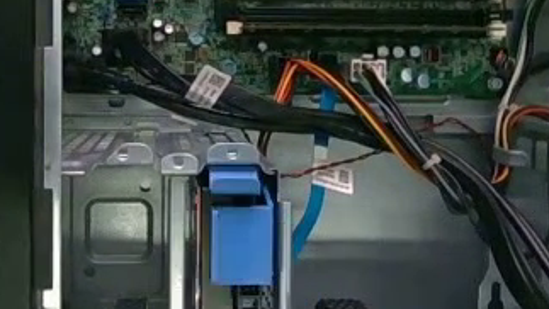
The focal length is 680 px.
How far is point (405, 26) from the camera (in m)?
0.36
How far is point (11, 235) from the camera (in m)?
0.20
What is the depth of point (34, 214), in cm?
20.9
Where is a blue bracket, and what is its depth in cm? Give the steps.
Position in the image: (242, 206)
Edge pixels: (241, 167), (241, 286)
Apparent size = 286 - 167 = 119 px
True size ~ 4.0 cm
Distance = focal length * true size / apparent size = 680 * 4.0 / 119 = 22.9 cm
